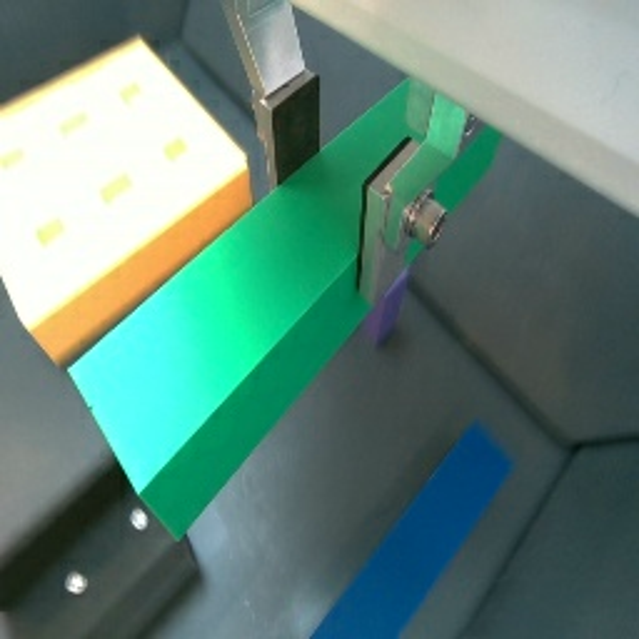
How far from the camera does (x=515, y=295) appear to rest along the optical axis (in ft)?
1.144

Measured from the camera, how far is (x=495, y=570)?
0.297 meters

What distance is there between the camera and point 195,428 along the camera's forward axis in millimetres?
114

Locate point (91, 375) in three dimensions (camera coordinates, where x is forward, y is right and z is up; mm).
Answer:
(121, -69, -13)

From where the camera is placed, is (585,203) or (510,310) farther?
(510,310)

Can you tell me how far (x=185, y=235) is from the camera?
1.292 feet

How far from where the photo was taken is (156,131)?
42.3cm

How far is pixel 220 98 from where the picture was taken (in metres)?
0.535

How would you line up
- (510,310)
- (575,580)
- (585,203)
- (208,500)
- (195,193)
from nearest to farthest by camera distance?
(208,500)
(575,580)
(585,203)
(510,310)
(195,193)

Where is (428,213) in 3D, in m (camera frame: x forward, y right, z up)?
(0.115, 0.034, 0.023)

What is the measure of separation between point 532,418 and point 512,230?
12.8cm

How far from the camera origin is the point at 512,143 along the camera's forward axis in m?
0.343

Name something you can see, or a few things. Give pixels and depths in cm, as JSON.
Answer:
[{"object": "bar", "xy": [101, 190], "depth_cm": 38.3}]

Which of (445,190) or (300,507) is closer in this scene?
(445,190)

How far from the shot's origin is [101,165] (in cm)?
39.8

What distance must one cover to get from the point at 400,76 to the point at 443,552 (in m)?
0.335

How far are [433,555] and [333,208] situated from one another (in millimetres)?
206
